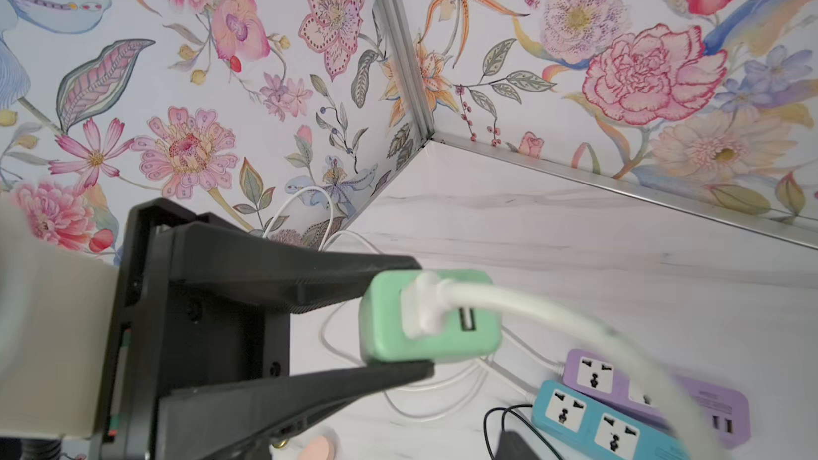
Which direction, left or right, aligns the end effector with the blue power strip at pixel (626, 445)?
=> It's right for the blue power strip at pixel (626, 445).
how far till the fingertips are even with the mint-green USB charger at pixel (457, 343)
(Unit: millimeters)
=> Looks like 15 millimeters.
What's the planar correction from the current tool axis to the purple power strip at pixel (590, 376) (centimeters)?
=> To line the gripper up with the purple power strip at pixel (590, 376) in its own frame, it should move 24.6 centimeters to the right and 19.3 centimeters down.
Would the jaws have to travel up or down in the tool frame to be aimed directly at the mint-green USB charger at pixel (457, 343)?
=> For pointing at the mint-green USB charger at pixel (457, 343), the required vertical shift in the end effector's frame is up.
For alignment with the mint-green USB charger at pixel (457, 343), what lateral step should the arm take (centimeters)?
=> Approximately 2.2 centimeters to the right.
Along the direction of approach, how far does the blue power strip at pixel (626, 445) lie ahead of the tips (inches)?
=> 6.7 inches ahead.
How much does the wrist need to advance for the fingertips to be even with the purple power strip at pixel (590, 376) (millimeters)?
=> The purple power strip at pixel (590, 376) is 237 millimeters ahead.
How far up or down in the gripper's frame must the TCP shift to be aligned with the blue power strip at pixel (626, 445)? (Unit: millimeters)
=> In the gripper's own frame, the vertical correction needed to align with the blue power strip at pixel (626, 445) is 218 millimeters down.
